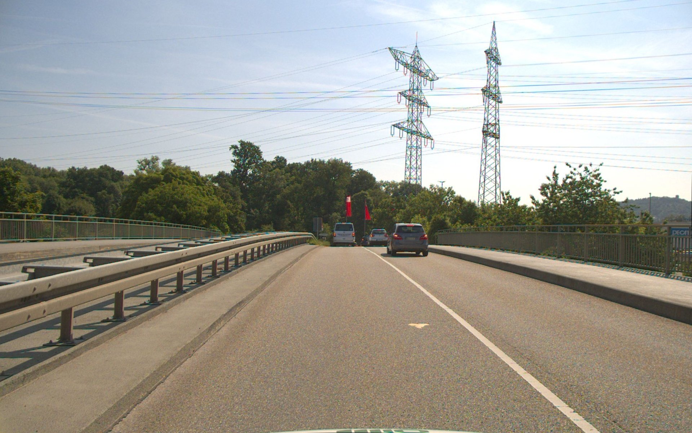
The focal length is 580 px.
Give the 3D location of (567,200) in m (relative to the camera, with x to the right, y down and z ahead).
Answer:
(14.89, -0.81, 40.06)

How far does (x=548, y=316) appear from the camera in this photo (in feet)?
30.6

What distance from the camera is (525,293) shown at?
12137 mm

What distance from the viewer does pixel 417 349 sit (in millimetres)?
6820

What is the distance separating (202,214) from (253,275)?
46183 millimetres

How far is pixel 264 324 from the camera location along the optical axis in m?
8.20

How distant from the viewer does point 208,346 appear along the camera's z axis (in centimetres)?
672

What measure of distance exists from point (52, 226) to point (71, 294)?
25664 millimetres

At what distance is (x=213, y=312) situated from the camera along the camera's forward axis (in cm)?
825

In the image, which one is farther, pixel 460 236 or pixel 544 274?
pixel 460 236

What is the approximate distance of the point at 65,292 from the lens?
4.79 meters

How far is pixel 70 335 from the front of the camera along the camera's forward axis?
5851mm

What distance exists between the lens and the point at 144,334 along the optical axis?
6571 mm

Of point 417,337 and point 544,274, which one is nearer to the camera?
point 417,337

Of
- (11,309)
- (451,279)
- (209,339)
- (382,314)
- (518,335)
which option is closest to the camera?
(11,309)

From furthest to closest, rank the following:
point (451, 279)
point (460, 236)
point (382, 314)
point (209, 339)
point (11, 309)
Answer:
point (460, 236) → point (451, 279) → point (382, 314) → point (209, 339) → point (11, 309)

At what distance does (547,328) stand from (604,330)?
0.79 m

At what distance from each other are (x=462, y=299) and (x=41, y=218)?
2815cm

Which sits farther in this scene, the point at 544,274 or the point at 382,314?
the point at 544,274

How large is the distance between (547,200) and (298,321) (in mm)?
35270

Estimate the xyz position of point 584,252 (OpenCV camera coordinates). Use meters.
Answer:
(8.08, 1.29, 20.16)

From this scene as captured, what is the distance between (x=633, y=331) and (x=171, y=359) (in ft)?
20.1

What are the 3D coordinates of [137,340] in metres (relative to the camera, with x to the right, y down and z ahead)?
(-2.31, 1.31, 6.29)
